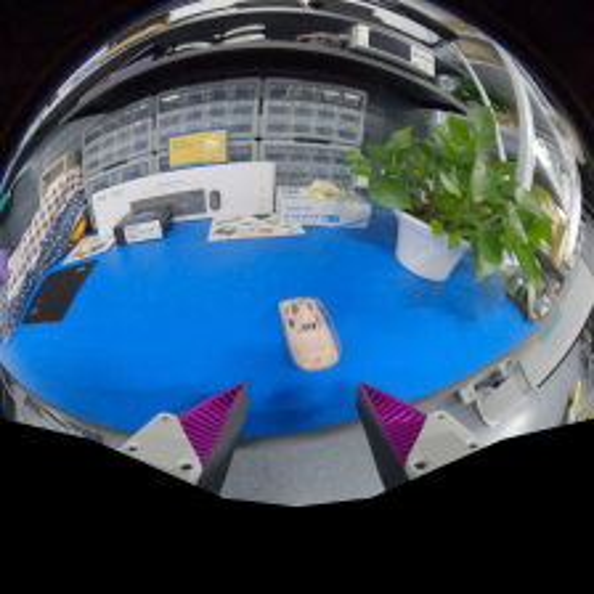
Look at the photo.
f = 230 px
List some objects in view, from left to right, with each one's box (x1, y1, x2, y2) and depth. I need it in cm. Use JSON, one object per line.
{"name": "white keyboard box", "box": [93, 162, 276, 236], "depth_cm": 51.4}
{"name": "small black box", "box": [114, 207, 172, 247], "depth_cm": 43.1}
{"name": "yellow card", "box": [170, 130, 228, 170], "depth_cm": 42.6}
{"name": "sticker sheet", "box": [209, 215, 305, 241], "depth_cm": 51.4}
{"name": "clear plastic drawer cabinet", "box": [260, 80, 366, 146], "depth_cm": 44.7}
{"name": "clear plastic drawer cabinet", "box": [260, 141, 358, 186], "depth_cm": 55.9}
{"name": "white and blue box", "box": [276, 186, 371, 228], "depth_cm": 50.2}
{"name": "beige toy car", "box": [278, 297, 339, 371], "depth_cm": 25.3}

